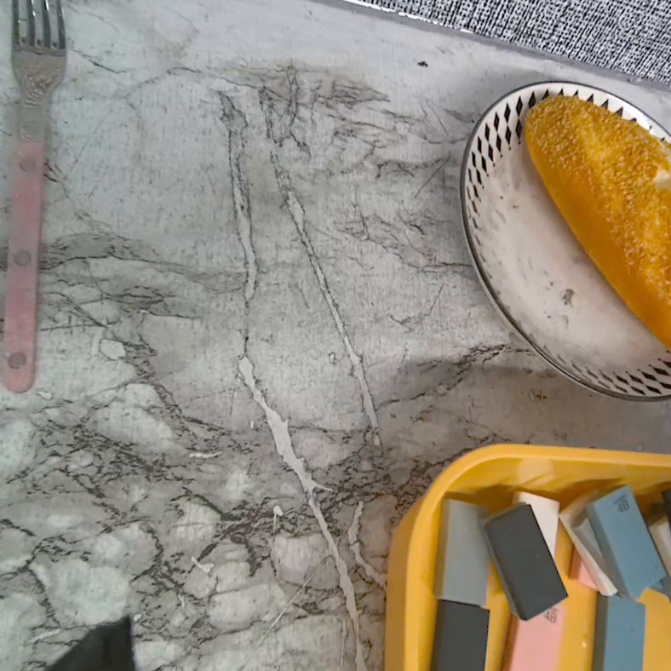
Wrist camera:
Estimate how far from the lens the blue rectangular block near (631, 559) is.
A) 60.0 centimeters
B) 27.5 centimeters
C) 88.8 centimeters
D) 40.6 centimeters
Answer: B)
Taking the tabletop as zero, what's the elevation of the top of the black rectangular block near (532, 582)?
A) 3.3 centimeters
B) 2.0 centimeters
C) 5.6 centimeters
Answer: A)
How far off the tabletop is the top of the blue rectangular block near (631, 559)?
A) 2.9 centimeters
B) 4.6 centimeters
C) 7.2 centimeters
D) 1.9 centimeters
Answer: B)
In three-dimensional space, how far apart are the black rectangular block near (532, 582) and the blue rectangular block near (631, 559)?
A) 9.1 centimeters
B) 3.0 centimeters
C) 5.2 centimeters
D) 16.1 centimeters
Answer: C)
